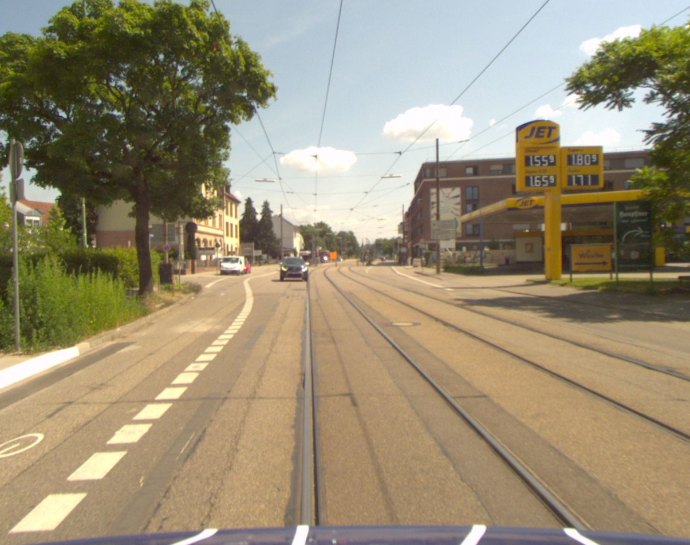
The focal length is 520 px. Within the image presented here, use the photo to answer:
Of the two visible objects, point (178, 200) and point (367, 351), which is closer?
point (367, 351)

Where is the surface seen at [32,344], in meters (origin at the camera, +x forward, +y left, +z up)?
(8.02, 5.08, -1.17)

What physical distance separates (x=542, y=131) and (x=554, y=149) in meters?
1.06

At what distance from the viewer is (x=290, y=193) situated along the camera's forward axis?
103 feet

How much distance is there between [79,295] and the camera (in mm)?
9672

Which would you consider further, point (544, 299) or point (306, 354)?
point (544, 299)

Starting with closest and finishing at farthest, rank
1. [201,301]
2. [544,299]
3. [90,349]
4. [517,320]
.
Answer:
[90,349], [517,320], [544,299], [201,301]

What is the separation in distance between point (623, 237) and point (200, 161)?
52.1ft

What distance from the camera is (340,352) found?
8771 millimetres

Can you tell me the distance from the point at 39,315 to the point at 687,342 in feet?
37.0

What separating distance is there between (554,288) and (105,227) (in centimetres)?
5536

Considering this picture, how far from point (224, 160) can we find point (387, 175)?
2581 cm

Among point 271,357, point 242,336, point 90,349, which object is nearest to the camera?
point 271,357

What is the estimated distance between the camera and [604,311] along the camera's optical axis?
14927 mm

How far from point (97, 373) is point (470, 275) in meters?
31.8

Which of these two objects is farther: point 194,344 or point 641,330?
point 641,330

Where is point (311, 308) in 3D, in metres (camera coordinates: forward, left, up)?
(16.03, 1.11, -1.11)

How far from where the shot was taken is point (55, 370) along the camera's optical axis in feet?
25.6

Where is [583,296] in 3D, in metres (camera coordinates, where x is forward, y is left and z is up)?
(18.74, -8.07, -0.84)

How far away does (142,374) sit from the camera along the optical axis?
7.45m

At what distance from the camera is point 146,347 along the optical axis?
9.88 meters

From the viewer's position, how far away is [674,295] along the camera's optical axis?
17.9 m

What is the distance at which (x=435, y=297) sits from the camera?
19262 mm
